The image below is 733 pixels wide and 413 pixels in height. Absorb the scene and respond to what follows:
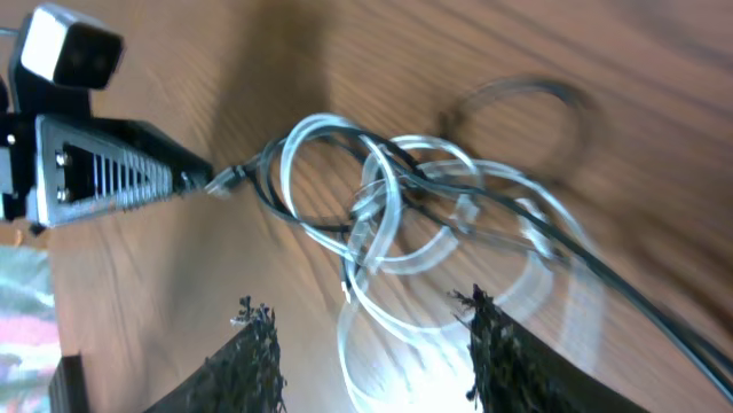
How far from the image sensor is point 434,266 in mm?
211

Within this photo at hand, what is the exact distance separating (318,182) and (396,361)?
138mm

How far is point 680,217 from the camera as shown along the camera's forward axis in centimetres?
14.8

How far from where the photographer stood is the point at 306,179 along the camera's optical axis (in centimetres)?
29.2

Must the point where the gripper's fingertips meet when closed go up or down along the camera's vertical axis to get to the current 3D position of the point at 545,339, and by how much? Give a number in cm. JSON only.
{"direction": "down", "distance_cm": 2.7}

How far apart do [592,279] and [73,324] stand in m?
0.71

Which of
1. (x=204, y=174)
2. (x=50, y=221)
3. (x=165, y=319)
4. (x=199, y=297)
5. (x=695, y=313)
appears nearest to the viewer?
(x=695, y=313)

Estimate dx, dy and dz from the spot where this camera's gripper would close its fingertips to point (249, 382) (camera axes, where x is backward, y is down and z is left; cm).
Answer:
(1.5, 0.3, 2.4)

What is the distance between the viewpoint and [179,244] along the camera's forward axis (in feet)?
1.32

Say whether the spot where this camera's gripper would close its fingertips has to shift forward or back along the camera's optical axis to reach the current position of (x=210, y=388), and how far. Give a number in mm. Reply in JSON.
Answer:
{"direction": "back", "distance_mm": 32}

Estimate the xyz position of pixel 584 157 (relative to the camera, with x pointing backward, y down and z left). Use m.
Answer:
(-0.173, -0.022, -0.104)

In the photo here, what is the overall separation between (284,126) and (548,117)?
213 mm

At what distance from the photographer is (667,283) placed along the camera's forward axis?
0.481ft

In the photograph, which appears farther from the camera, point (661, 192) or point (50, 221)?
point (50, 221)

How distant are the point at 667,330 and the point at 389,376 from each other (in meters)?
0.14

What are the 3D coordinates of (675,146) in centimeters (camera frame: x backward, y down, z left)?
(-15.2, -2.4, -12.9)

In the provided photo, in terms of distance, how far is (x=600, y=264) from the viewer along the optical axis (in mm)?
161

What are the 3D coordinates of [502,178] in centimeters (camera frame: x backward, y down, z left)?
(-19.6, -1.4, -7.3)

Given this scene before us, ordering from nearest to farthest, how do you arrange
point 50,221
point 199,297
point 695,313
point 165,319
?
point 695,313, point 50,221, point 199,297, point 165,319

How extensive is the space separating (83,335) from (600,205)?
26.36 inches

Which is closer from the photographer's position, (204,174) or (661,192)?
(661,192)

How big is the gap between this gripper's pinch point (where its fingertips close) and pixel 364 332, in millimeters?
145

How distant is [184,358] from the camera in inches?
14.08

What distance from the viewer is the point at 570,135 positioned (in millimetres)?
178

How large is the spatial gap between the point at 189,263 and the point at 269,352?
32.9 cm

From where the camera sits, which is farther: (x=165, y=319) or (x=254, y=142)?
(x=165, y=319)

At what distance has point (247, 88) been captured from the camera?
371 mm
